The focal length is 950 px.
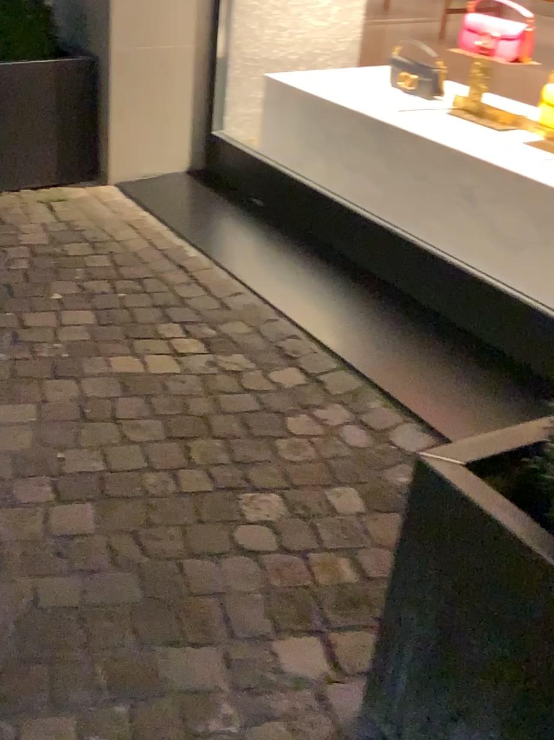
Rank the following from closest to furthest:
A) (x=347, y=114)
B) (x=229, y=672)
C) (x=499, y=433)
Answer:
(x=499, y=433)
(x=229, y=672)
(x=347, y=114)

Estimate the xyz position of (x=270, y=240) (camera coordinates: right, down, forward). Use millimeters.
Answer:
(-24, -470, 3445)

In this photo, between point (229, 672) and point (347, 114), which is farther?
point (347, 114)

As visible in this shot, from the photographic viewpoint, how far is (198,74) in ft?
12.7

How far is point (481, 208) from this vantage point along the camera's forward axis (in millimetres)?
2977

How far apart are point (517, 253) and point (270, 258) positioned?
0.84 meters

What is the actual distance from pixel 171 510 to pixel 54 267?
1.33 meters

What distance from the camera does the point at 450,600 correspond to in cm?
140

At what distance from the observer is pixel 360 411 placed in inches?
97.8

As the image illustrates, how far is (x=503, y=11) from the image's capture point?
3299 millimetres

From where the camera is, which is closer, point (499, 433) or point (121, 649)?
point (499, 433)

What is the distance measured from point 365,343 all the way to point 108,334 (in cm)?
74

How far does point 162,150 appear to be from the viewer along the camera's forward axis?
3.93 m

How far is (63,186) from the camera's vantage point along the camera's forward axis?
3.83 m

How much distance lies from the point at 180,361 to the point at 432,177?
3.63 ft

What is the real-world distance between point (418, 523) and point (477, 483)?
0.10 metres

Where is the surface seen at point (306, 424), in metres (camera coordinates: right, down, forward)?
(0.07, 0.14, 2.41)

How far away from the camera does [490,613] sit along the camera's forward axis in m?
1.34

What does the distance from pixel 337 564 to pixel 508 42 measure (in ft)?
6.90

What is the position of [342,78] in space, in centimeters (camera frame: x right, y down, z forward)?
(27, -117, 379)

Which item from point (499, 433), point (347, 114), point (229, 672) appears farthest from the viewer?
point (347, 114)

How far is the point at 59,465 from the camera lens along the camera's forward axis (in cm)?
213
